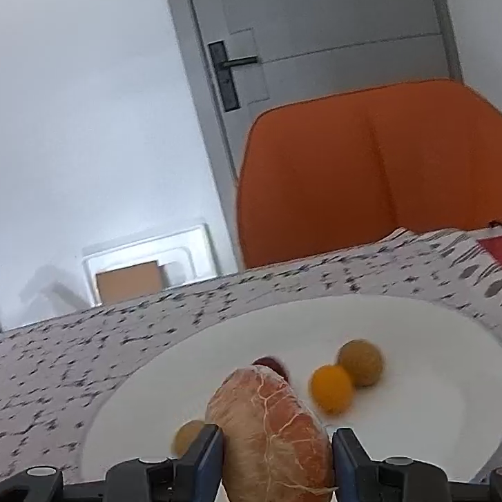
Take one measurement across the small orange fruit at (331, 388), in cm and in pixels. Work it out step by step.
Actual size: about 2.5 cm
Endpoints: (319, 368), (345, 410)
Size in the image = sqrt((345 - 319)^2 + (410 - 368)^2) = 49 px
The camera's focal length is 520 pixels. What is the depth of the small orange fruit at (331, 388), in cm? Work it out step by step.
Distance from the camera = focal length * actual size / size in the image = 520 * 2.5 / 49 = 26.5 cm
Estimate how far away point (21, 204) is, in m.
1.676
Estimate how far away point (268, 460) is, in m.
0.120
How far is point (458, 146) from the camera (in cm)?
73.4
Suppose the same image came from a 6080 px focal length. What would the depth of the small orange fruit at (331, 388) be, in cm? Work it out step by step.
Distance from the camera = focal length * actual size / size in the image = 6080 * 2.5 / 49 = 310.2 cm
